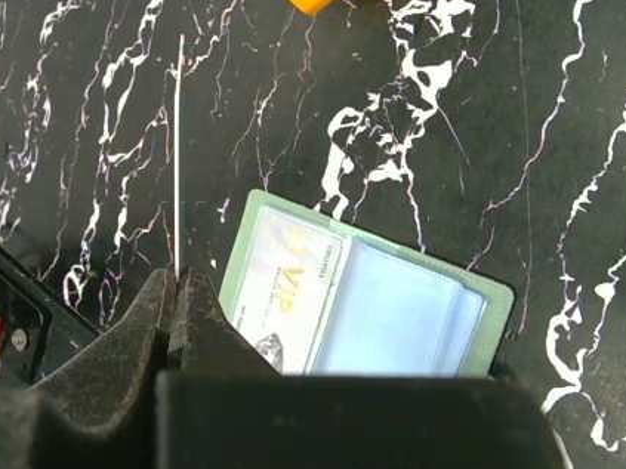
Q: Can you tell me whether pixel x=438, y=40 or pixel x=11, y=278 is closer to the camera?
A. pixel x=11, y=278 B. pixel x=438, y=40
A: B. pixel x=438, y=40
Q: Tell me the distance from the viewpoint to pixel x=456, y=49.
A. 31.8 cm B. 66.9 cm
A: A. 31.8 cm
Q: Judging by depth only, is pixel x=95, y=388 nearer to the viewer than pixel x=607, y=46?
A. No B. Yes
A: B. Yes
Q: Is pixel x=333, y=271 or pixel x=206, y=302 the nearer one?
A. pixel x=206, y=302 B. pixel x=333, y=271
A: A. pixel x=206, y=302
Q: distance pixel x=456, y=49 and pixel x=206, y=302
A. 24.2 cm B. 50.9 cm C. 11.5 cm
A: A. 24.2 cm
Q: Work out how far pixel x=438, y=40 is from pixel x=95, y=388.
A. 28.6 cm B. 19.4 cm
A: A. 28.6 cm
